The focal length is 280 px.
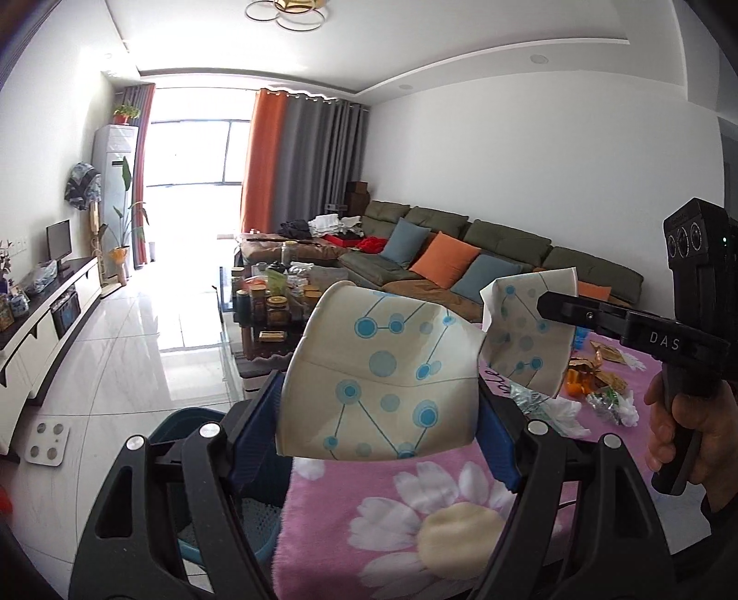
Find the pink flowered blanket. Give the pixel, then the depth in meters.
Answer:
(416, 516), 0.183 meters

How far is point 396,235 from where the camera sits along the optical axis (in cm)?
257.3

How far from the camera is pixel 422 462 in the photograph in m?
0.244

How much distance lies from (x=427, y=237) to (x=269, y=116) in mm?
2694

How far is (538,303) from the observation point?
0.172m

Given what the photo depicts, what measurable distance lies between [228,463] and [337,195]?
4.207 metres

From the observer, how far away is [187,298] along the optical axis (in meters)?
2.201

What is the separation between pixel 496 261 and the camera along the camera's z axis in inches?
70.83

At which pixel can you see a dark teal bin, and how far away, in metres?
(184, 429), 0.296 metres

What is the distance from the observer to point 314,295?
3.715ft

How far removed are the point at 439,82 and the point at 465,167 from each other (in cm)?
113.6

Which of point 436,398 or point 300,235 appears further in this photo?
point 300,235

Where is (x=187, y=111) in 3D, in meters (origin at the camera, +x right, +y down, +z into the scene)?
(-2.534, -2.553, 2.608)

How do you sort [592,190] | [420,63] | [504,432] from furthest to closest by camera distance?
[420,63] > [592,190] > [504,432]

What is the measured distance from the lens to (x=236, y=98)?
2.884 metres

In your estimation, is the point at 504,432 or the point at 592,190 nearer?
the point at 504,432

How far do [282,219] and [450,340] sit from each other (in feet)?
12.972

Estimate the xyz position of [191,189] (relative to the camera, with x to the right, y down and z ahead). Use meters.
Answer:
(-2.596, -1.562, 3.226)

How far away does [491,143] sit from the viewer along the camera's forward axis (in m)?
2.144

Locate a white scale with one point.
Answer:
[45,438]
